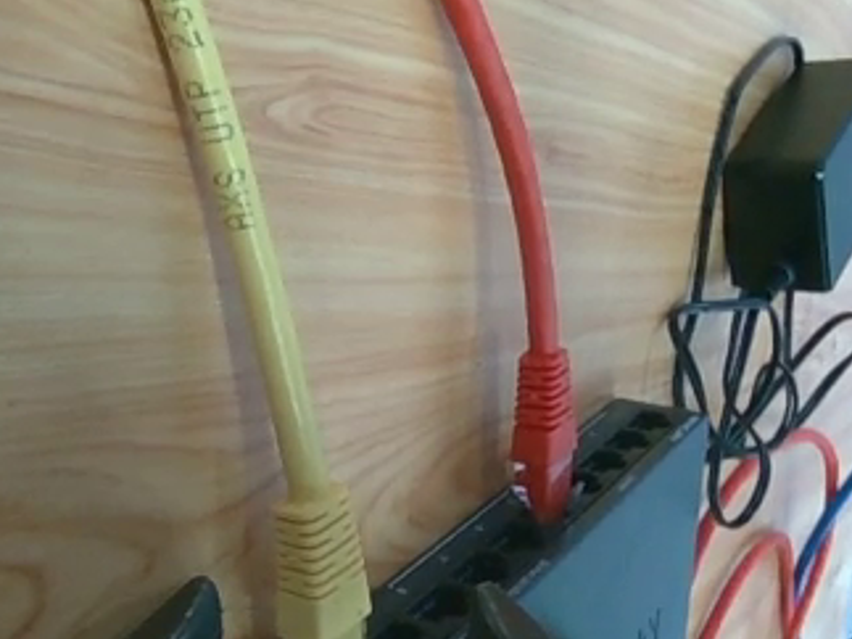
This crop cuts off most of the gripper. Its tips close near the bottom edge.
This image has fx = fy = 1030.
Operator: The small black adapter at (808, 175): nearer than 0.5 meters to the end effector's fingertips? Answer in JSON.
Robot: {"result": true}
